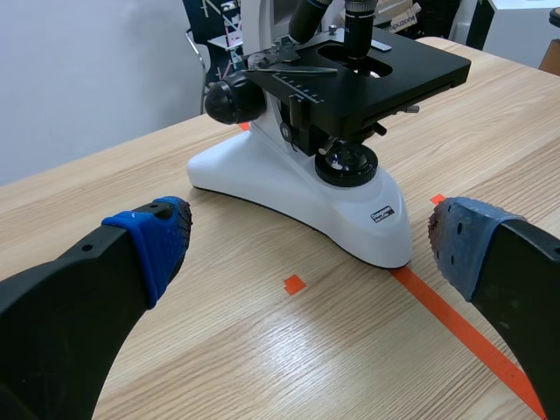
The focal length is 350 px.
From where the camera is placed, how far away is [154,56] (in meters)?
1.410

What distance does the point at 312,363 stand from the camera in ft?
0.980

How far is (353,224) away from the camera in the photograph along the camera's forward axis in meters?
0.334

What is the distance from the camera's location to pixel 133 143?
1.884ft

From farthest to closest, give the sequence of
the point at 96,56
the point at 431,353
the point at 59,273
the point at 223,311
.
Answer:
the point at 96,56
the point at 223,311
the point at 431,353
the point at 59,273

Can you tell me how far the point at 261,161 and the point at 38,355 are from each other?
35.3cm

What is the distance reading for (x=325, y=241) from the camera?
0.392m

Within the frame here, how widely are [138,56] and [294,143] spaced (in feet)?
4.279

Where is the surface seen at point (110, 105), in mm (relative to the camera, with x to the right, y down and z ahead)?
(-713, -459, 1414)

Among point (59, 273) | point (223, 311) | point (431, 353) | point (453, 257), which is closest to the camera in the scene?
point (59, 273)

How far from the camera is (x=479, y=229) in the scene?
94 millimetres

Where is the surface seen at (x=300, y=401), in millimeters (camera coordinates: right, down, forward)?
(14, 151, 279)

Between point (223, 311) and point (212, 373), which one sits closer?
point (212, 373)

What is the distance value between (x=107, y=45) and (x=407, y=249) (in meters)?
1.421

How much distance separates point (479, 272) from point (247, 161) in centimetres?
34.1

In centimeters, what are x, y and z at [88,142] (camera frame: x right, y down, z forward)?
(-82.1, -31.3, 144.3)

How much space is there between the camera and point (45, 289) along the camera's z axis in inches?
2.59

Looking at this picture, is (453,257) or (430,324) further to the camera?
(430,324)

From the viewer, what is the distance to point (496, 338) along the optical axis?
0.984 feet

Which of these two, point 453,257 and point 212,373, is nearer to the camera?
point 453,257

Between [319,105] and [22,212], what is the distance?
0.452m

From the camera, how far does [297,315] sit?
0.332m
